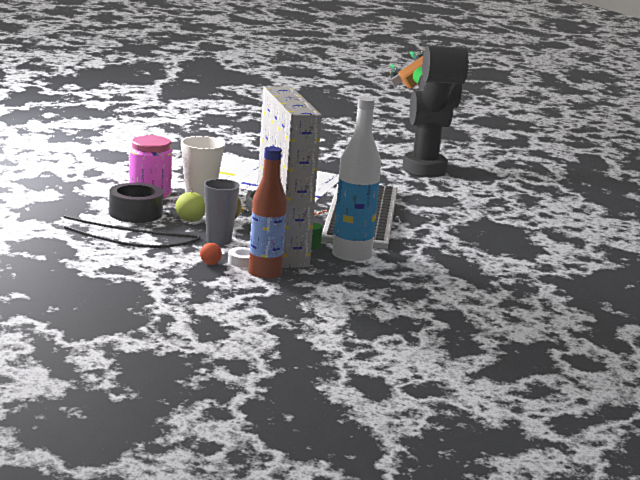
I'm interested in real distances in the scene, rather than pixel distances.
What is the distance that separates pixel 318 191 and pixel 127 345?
34.24 inches

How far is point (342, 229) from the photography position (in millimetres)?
2269

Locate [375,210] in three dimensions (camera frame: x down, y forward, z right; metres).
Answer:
(-0.055, 2.271, 0.103)

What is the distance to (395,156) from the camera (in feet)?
9.68

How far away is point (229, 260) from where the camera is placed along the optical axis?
222.0 centimetres

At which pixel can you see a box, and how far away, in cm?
(297,164), 215.6 cm

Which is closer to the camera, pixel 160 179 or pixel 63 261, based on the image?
pixel 63 261

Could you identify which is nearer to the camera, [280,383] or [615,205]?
[280,383]

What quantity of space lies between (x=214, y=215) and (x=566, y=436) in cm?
84.5

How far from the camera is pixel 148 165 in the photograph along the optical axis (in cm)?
247.8

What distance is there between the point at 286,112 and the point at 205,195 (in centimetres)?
24.7

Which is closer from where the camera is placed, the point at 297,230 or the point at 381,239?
the point at 297,230

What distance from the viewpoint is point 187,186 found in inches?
100.57

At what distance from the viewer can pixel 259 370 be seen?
1.83 meters

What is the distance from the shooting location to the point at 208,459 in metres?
1.58

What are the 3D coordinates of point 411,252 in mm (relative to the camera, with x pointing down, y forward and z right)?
(24, 2348, 176)

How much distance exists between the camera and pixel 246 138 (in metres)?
3.00

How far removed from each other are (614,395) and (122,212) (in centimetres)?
102.5
